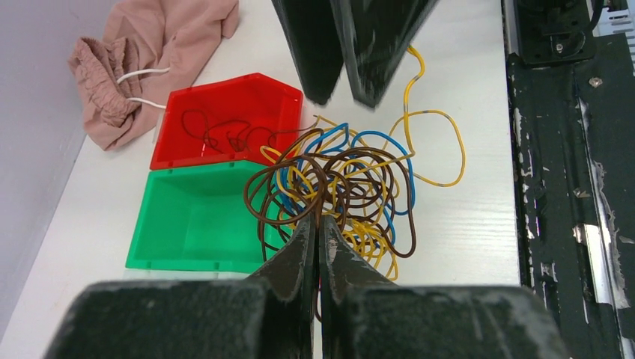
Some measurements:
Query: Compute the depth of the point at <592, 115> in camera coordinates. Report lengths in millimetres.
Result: approx. 333 mm
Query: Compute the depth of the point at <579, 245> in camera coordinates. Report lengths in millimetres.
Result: approx. 299 mm
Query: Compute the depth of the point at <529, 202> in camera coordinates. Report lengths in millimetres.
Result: approx. 326 mm
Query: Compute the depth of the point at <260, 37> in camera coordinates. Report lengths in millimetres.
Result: approx. 544 mm
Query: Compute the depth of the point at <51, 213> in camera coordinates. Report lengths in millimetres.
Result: approx. 561 mm
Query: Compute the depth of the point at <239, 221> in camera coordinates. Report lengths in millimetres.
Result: approx. 427 mm
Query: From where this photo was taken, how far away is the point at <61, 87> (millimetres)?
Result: approx. 591 mm
